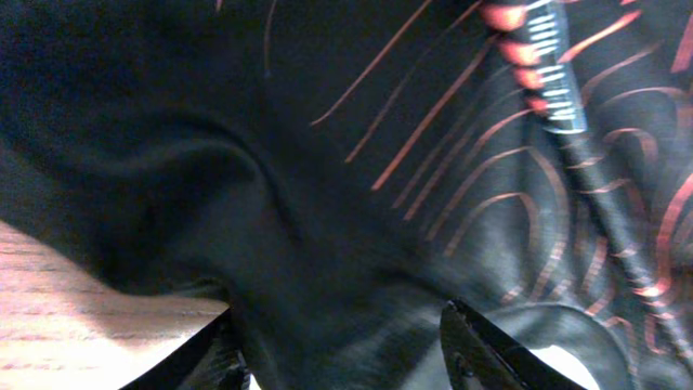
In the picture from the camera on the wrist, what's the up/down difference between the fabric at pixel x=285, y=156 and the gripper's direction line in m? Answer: 0.041 meters up in the wrist view.
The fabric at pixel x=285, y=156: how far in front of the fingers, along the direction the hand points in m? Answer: 0.017 meters from the fingertips.
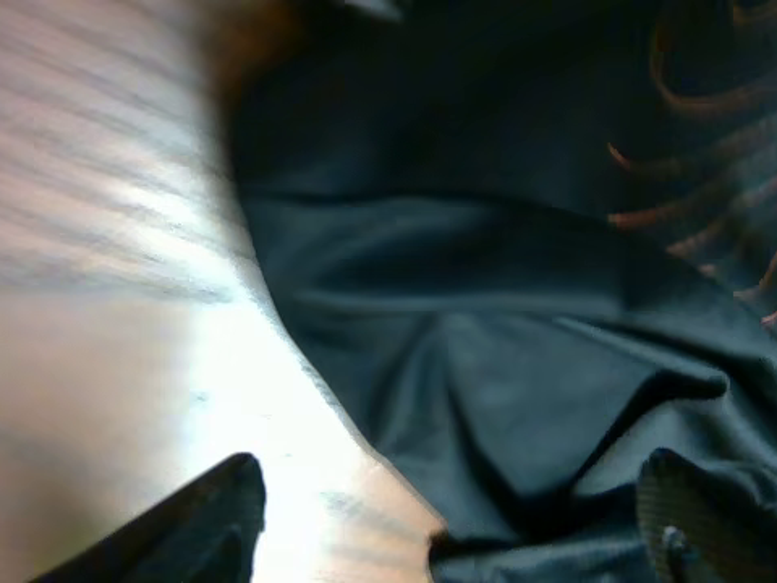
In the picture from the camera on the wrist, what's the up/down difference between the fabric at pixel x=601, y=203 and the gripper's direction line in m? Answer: 0.036 meters up in the wrist view.
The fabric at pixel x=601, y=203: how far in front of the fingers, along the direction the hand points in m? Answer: 0.051 meters from the fingertips.
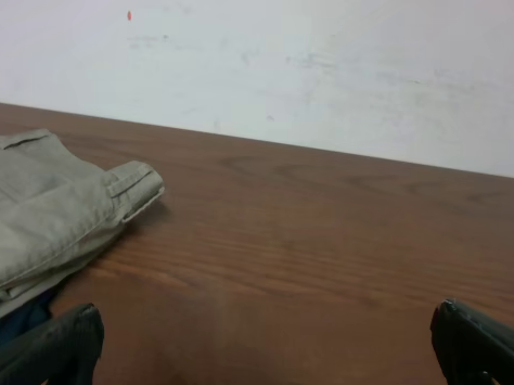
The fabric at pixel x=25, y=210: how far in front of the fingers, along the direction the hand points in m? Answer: 0.158 meters from the fingertips.
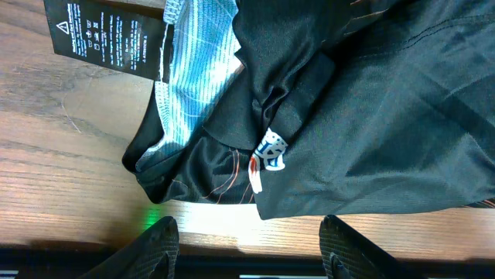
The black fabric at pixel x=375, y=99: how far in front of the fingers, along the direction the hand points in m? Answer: 0.059 meters from the fingertips.
